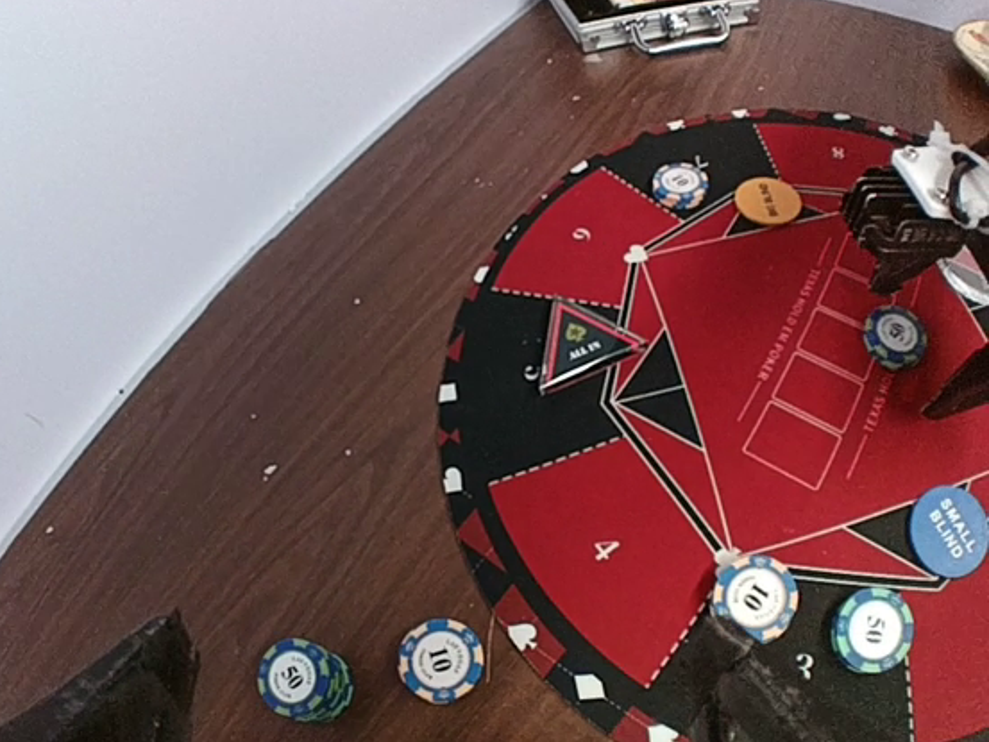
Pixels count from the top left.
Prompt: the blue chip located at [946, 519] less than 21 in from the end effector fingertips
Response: yes

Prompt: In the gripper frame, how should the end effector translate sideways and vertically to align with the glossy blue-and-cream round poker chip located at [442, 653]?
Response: right by 0.1 in and down by 5.9 in

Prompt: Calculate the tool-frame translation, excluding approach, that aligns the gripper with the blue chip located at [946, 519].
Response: right by 9.9 in and down by 3.1 in

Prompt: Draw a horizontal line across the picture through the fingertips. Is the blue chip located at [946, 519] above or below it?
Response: above

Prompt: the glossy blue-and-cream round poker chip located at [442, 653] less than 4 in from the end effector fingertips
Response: no

